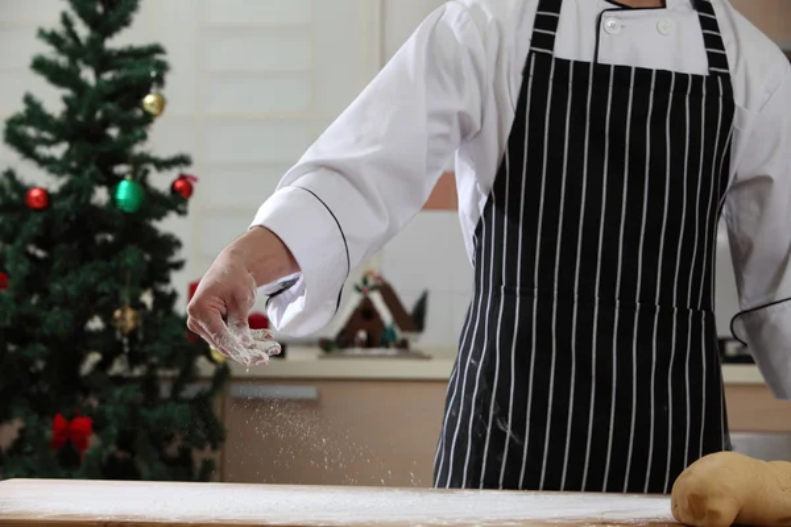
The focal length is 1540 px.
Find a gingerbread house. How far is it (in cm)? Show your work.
Pixel: (377, 318)
Endpoints: (324, 343), (425, 307)
Size in the image = sqrt((425 - 324)^2 + (343 - 307)^2) = 107 px
Real size ≈ 25.0 cm
Distance = focal length * real size / size in the image = 1540 * 25.0 / 107 = 359.8 cm
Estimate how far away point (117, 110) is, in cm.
314.1
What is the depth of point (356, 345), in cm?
358.3
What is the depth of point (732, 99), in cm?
218.4
